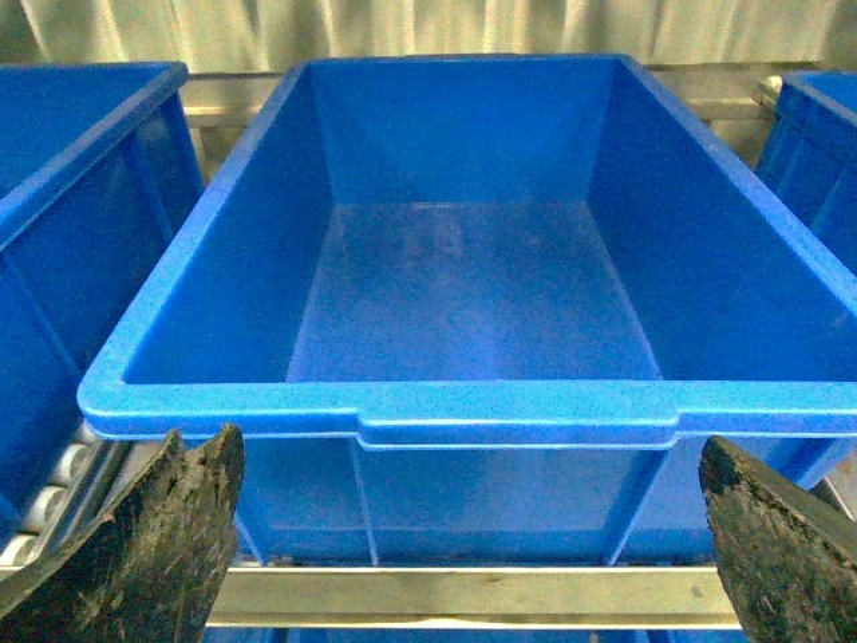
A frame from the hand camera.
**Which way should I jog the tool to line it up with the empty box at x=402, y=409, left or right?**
left

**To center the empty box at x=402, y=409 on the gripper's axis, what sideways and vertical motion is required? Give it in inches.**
0.7 inches left; 2.1 inches down

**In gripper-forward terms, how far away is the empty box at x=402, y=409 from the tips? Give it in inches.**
3.1 inches

